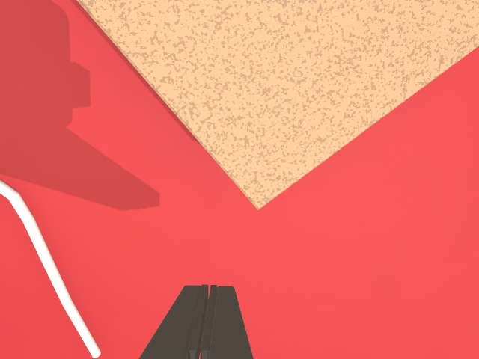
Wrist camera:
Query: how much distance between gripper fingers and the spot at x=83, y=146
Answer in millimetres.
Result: 72 mm
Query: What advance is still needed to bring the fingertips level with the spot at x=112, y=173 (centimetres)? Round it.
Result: 3 cm
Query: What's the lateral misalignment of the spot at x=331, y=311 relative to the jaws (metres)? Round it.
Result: right 0.06 m
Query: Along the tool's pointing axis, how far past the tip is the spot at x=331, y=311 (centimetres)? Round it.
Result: 6 cm
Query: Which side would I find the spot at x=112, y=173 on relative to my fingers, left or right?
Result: left
